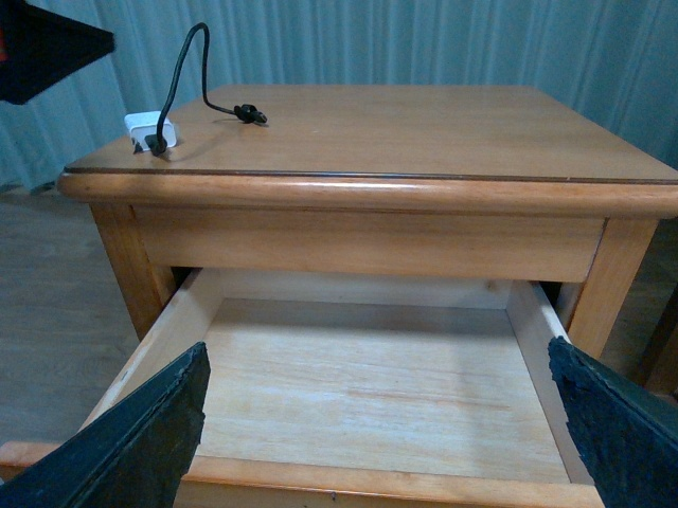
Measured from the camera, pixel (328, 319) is 468 mm away.
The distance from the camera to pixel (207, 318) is 454 mm.
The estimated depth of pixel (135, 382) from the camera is 308 mm.
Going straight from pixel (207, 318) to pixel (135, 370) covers 146 mm.
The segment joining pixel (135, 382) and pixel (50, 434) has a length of 559 mm.
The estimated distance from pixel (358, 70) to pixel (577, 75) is 567 mm.
